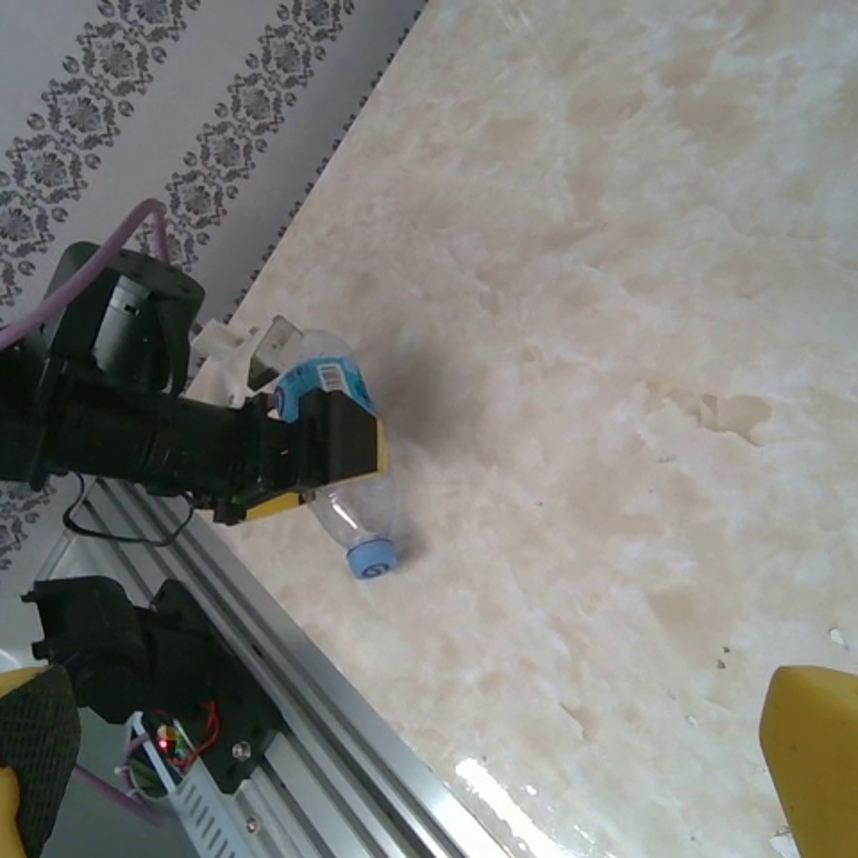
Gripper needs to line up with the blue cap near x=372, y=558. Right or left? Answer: left
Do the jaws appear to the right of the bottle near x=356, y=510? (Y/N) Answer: Y
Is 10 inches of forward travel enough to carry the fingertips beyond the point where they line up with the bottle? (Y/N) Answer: N
